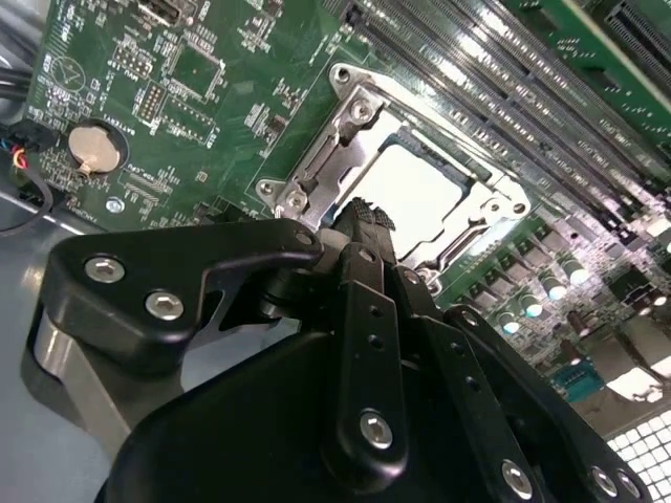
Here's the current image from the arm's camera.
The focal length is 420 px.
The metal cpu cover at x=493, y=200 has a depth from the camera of 17.2 cm.
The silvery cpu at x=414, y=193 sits 16.9 cm from the camera.
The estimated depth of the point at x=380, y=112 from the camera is 15.3 cm.
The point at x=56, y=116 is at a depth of 16.4 cm.
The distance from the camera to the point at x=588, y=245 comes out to 19.0 cm.
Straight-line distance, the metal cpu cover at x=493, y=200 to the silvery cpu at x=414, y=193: 3.3 cm.
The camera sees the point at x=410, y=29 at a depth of 14.1 cm.
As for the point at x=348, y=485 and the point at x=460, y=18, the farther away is the point at x=460, y=18.
